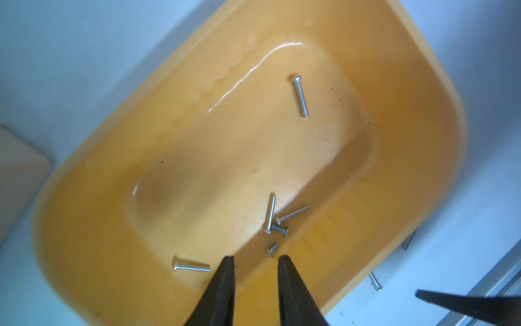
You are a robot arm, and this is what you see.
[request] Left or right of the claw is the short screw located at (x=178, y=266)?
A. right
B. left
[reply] B. left
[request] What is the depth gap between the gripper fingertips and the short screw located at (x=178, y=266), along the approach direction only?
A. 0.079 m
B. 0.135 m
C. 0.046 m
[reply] C. 0.046 m
